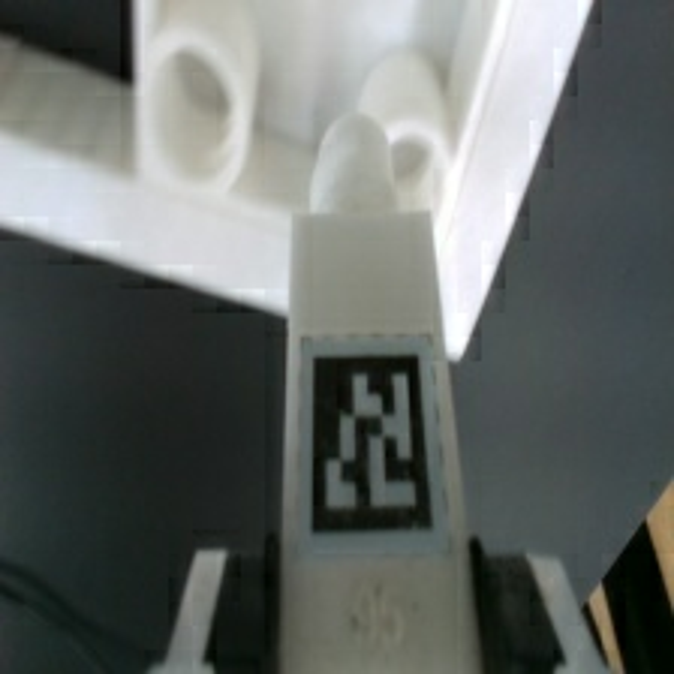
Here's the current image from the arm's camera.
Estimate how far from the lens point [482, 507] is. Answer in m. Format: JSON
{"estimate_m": 0.277}
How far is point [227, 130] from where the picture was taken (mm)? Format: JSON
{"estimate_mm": 163}
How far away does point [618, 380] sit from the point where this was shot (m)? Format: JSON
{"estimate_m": 0.236}
